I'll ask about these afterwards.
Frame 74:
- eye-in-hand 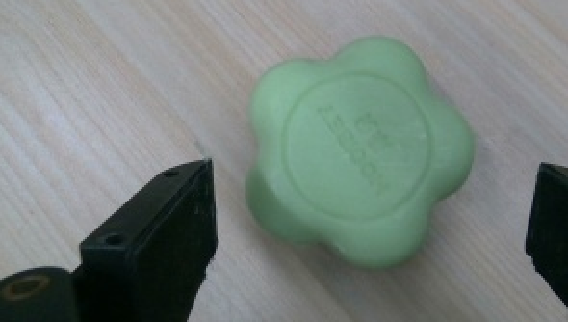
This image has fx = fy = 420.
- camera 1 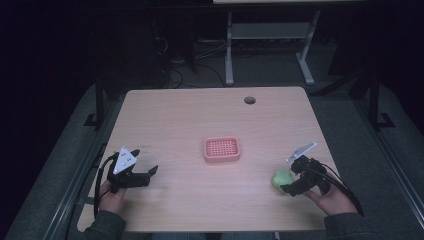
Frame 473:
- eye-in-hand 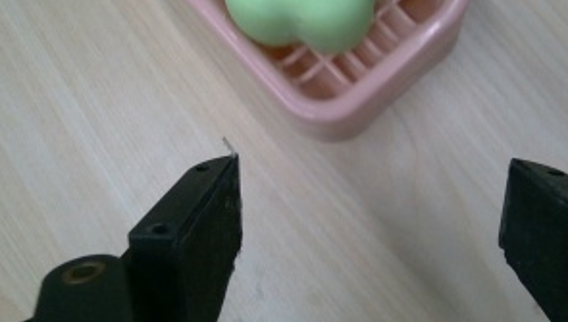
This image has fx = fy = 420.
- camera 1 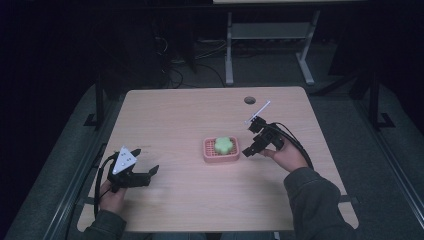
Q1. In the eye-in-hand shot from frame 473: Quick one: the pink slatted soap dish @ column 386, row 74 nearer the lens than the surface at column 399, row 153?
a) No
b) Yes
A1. b)

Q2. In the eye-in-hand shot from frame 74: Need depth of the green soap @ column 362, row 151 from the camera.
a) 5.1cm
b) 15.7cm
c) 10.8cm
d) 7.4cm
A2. c)

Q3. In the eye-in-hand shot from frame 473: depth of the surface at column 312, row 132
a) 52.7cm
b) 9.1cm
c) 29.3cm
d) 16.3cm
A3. d)

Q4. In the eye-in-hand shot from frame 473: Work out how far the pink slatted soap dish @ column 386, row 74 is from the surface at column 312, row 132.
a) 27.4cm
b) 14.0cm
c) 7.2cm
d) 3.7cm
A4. d)

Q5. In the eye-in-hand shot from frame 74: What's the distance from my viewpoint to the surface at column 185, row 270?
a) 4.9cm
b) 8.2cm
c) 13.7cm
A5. b)

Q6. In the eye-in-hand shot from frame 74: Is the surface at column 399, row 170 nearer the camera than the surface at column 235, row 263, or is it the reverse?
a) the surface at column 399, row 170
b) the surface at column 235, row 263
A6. a)

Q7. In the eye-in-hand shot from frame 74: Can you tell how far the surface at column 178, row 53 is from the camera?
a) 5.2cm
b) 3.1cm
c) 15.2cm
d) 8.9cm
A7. c)

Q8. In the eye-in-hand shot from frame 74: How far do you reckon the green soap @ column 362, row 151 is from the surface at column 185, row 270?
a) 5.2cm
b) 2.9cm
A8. a)

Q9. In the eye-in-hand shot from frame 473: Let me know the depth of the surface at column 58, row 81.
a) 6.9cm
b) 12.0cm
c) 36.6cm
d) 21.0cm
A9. d)

